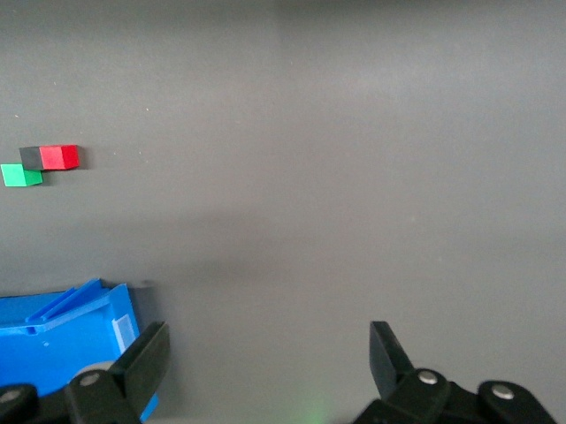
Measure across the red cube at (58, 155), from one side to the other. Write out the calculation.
Real size ≈ 3.7 cm
Opposite edges: (58, 144), (60, 168)
Size in pixels = √((60 - 58)² + (168 - 144)²) = 24 px
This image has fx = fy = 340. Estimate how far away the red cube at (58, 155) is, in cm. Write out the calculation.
Depth = focal length · real size / size in pixels = 340 · 3.7 / 24 = 52.4 cm
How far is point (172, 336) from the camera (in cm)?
64.3
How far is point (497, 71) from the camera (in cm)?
49.0
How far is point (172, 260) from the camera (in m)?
0.601
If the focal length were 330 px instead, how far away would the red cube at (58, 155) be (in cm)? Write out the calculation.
Depth = focal length · real size / size in pixels = 330 · 3.7 / 24 = 50.9 cm
